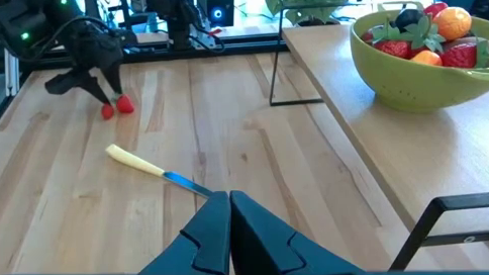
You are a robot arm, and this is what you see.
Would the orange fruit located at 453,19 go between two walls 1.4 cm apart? No
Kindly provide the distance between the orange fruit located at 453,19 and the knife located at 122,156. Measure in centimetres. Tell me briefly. Looks like 43.2 cm.
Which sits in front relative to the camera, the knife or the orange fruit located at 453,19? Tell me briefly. The orange fruit is closer.
